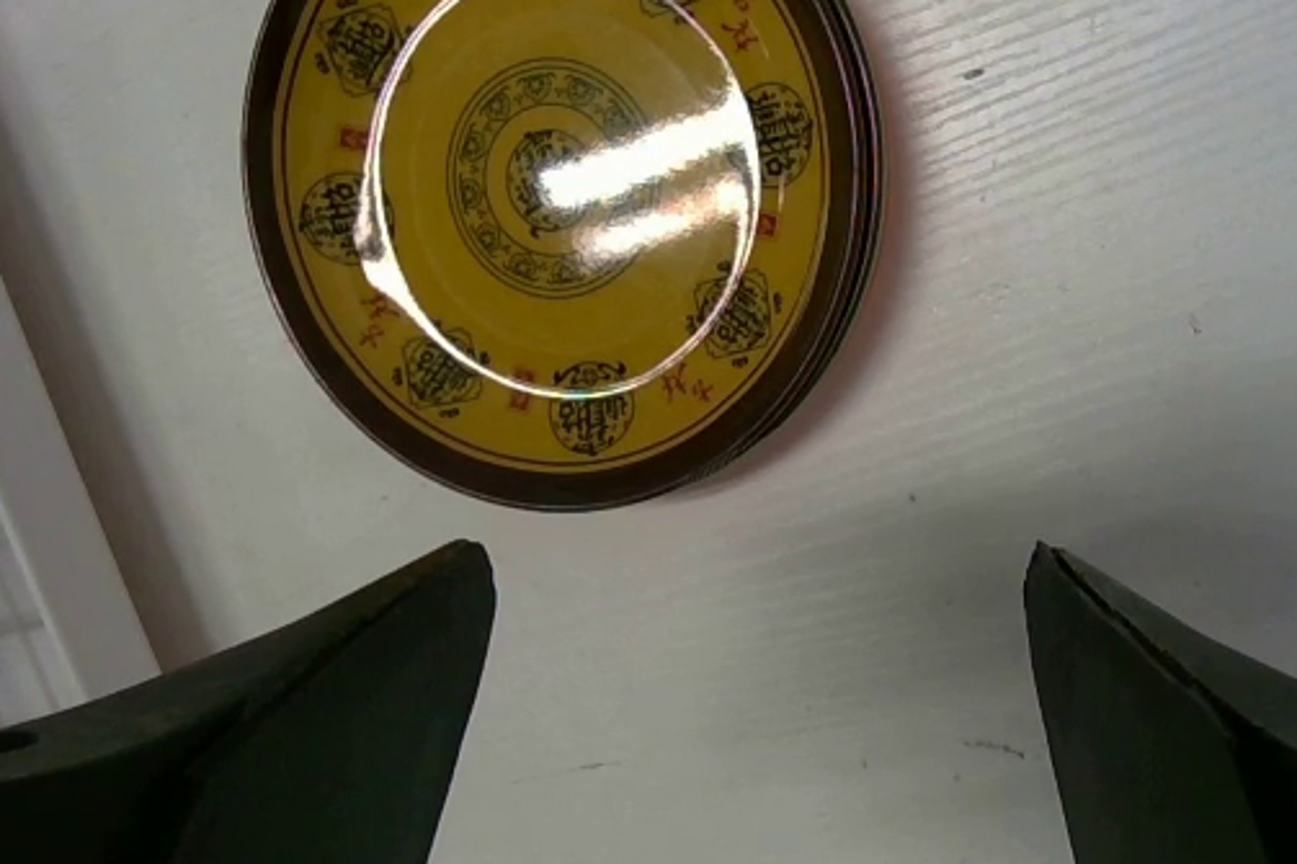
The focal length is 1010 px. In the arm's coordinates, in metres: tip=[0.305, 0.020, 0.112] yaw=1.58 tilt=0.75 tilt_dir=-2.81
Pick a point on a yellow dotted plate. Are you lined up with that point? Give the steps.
Yellow dotted plate: at (527, 9)
Going straight down, the gripper lands at: (894, 452)
Gap right in the image ≈ -0.085 m
Gap up in the image ≈ 0.103 m
Image right, in the arm's axes = (cos(yaw), sin(yaw)) = (cos(1.58), sin(1.58)) = (-0.009, 1.000)
Image up, in the arm's axes = (-sin(yaw), cos(yaw)) = (-1.000, -0.009)
Move = gap right * image right + gap up * image up = -0.085 * (-0.009, 1.000) + 0.103 * (-1.000, -0.009) = (-0.102, -0.086) m
New position = tip + move = (0.305, 0.020) + (-0.102, -0.086) = (0.203, -0.066) m
Length of the move = sqrt((-0.102)^2 + (-0.086)^2) = 0.133 m
Lined up (within 0.02 m)? 0.133 >= 0.02, so no
